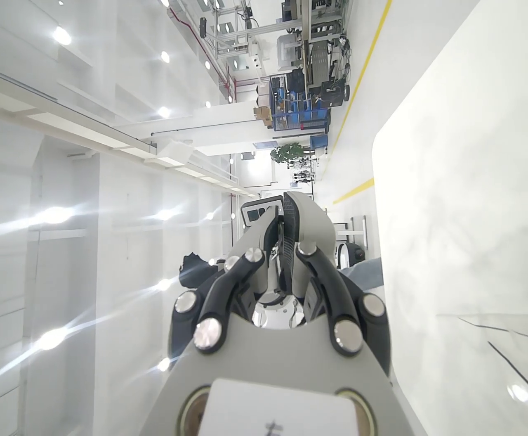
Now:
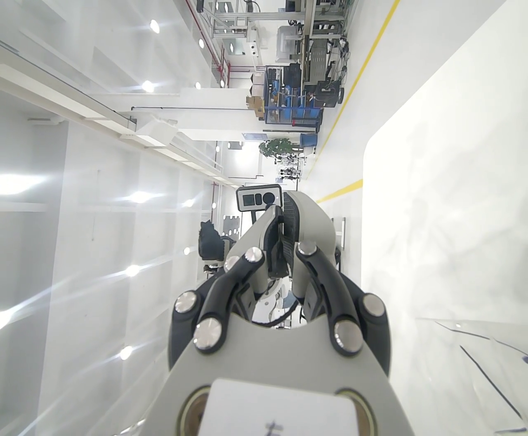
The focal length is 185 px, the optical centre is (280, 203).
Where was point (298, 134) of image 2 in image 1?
[308, 137]
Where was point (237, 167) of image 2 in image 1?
[251, 177]
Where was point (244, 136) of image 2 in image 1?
[255, 145]
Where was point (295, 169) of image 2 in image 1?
[308, 172]
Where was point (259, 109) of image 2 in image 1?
[267, 118]
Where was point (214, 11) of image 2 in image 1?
[216, 33]
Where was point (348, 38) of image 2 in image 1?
[348, 36]
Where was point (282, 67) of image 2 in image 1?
[285, 75]
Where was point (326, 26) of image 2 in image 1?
[324, 28]
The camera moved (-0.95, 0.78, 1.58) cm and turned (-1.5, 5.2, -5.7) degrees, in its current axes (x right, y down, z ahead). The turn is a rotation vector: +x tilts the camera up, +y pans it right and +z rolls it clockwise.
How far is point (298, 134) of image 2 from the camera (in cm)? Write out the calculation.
Same point in image 1: (308, 137)
Lens distortion: small
Corrected for the turn = (308, 137) rotated by (1.5, -5.2, 5.7) degrees = (298, 135)
Shift in y = 135 - 134 = 1 px, too small to triangulate
Depth by eye ≈ 560.9 cm
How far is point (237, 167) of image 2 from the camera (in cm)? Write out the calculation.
Same point in image 1: (251, 177)
Lens distortion: small
Corrected for the turn = (251, 177) rotated by (1.5, -5.2, 5.7) degrees = (236, 168)
Shift in x = 236 - 237 = -1 px, too small to triangulate
Depth by eye ≈ 758.9 cm
